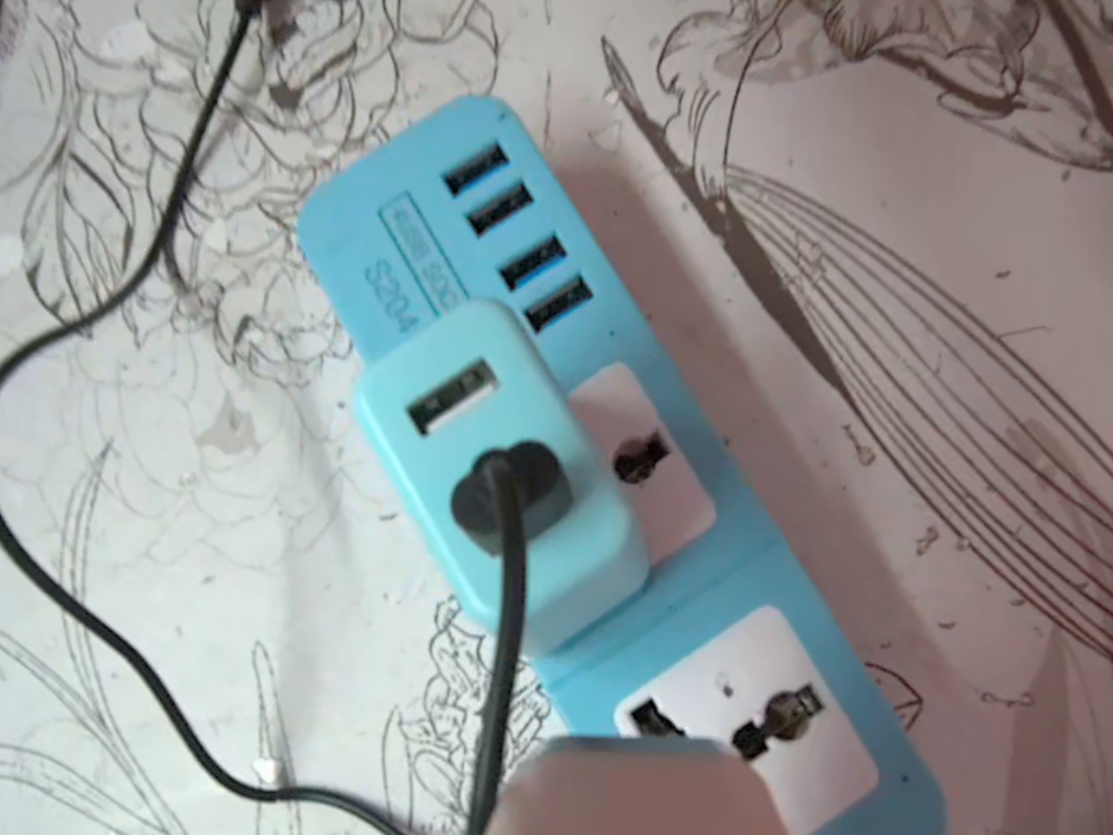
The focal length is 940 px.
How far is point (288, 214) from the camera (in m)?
0.215
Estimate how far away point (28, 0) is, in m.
0.231
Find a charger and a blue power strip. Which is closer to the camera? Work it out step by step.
Charger: pixel (463, 395), depth: about 12.5 cm
Blue power strip: pixel (445, 221), depth: about 17.7 cm
Comparison: 12.5 < 17.7
Answer: charger
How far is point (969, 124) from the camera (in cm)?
20.9
